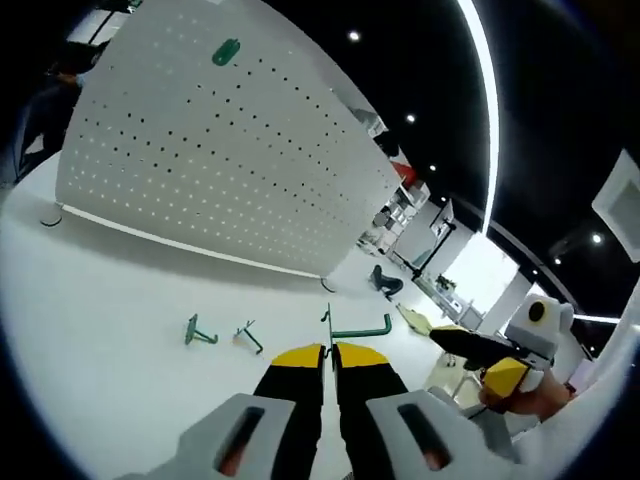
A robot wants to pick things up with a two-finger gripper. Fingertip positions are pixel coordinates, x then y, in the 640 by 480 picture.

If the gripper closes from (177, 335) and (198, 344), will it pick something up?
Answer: Yes

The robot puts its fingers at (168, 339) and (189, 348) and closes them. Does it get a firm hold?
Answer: No

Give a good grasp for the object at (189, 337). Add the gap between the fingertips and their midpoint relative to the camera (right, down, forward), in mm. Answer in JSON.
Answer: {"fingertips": [[179, 327], [201, 335]], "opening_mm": 31, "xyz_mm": [-165, 106, 205]}

